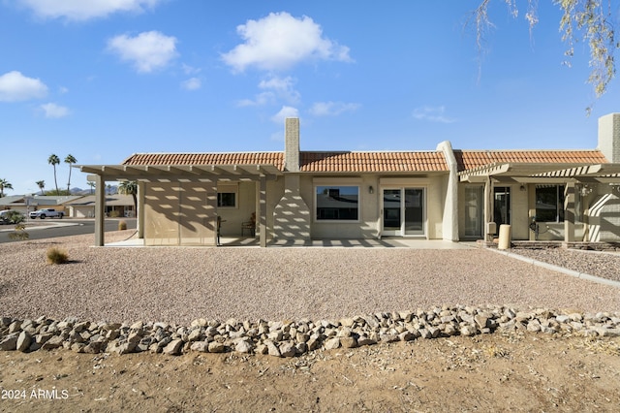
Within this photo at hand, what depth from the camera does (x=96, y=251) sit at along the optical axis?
11.3m

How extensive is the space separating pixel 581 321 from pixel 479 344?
83.8 inches

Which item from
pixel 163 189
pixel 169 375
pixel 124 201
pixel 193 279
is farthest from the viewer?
pixel 124 201

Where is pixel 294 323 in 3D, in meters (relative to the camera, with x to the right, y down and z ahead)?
(-0.25, 1.92, 5.61)

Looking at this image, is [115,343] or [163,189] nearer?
[115,343]

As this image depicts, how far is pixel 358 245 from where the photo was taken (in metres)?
12.6

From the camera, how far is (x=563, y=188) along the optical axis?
576 inches

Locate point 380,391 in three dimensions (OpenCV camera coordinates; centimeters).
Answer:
(79, 208, 383)

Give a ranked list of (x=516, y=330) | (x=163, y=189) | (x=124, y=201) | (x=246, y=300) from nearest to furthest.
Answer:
(x=516, y=330) → (x=246, y=300) → (x=163, y=189) → (x=124, y=201)

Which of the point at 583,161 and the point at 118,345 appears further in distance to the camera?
the point at 583,161

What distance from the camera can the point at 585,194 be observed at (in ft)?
46.7

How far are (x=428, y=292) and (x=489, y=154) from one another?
35.7ft

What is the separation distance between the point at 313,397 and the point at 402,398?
0.96 m

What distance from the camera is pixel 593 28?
6.46 metres

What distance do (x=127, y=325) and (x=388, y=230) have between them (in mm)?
11679

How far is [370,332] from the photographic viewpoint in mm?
5223

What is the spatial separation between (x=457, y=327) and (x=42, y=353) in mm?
6221

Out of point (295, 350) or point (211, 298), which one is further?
point (211, 298)

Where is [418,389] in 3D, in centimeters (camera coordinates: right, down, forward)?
(122, 206, 385)

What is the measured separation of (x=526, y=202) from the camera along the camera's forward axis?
1485 cm

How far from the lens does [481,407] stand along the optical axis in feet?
11.5

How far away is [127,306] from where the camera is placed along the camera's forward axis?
6504 millimetres

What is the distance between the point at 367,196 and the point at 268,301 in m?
9.48
